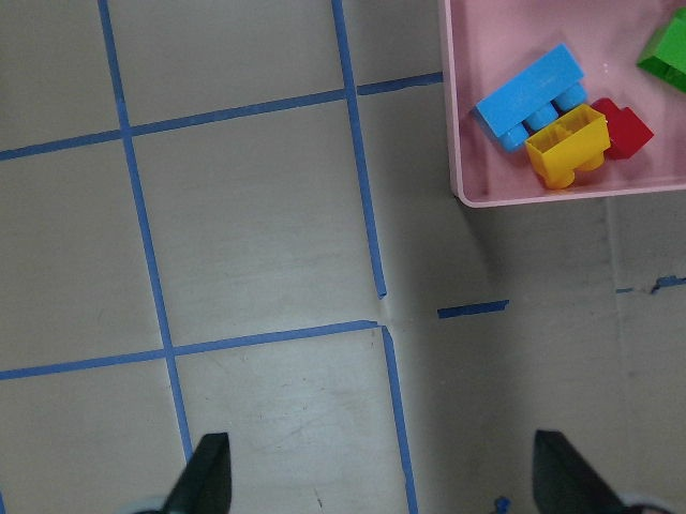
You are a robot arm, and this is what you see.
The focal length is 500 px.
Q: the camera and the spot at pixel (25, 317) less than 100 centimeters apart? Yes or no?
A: Yes
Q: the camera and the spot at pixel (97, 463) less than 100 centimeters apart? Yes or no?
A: Yes
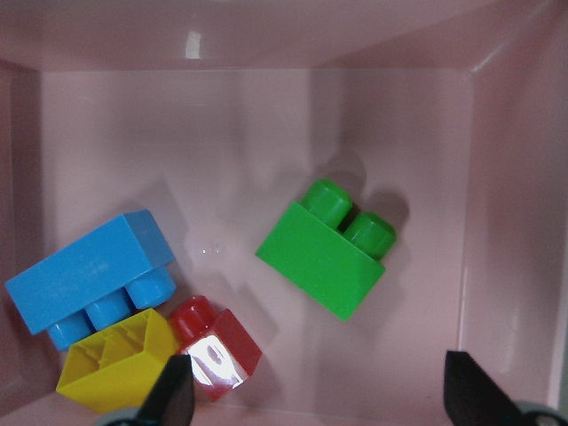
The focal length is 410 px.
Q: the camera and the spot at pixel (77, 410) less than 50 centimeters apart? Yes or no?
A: Yes
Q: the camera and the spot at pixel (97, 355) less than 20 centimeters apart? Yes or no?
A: No
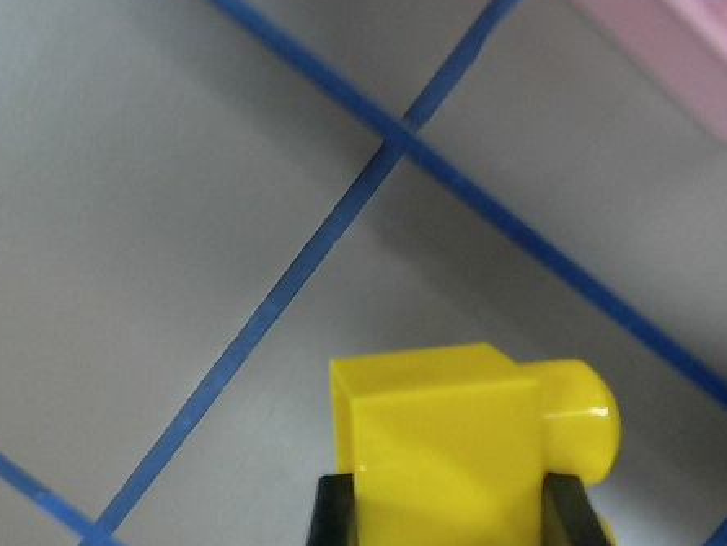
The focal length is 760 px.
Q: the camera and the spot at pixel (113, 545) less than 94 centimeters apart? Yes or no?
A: Yes
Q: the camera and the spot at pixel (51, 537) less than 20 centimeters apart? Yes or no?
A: No
